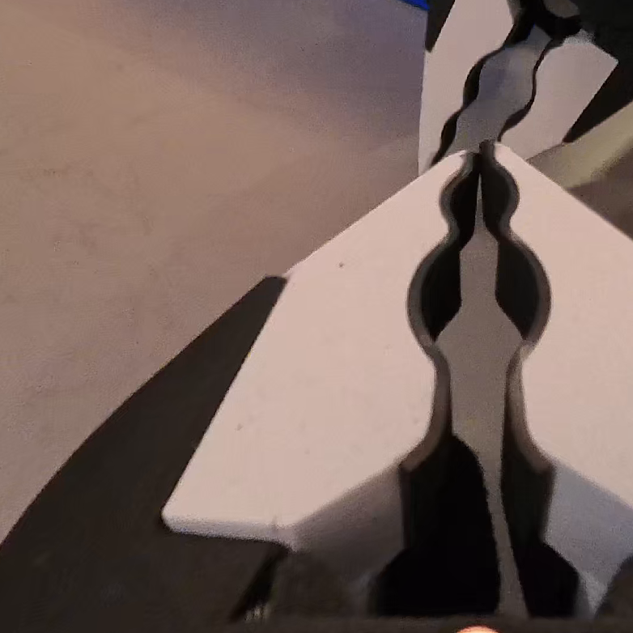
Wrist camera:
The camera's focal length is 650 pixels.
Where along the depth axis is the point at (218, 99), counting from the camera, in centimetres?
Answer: 33.5 centimetres
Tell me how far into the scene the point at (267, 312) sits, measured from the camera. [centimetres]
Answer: 9.4 centimetres
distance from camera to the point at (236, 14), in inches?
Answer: 14.3 inches
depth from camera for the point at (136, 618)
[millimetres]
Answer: 66 millimetres
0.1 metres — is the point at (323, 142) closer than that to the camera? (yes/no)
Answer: no
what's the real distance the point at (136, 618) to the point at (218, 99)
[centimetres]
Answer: 30.3 centimetres
